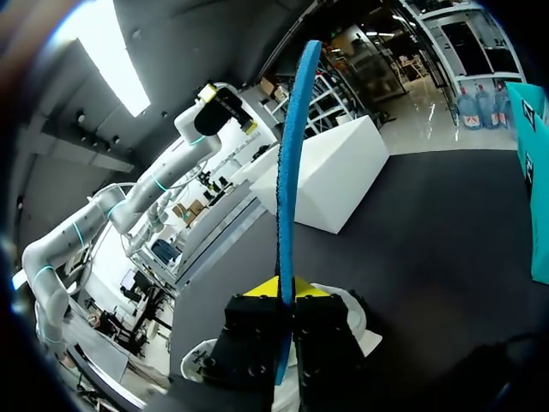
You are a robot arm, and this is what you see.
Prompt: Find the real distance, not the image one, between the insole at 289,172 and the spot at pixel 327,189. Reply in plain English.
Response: The 3D distance between the insole at 289,172 and the spot at pixel 327,189 comes to 29.4cm.

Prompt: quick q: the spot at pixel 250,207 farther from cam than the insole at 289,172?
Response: yes

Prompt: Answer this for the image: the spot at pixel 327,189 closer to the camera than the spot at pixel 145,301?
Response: yes

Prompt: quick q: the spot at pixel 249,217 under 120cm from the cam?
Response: yes

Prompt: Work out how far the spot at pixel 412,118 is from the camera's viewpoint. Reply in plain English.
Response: Seen from the camera, the spot at pixel 412,118 lies at a depth of 221.7cm.

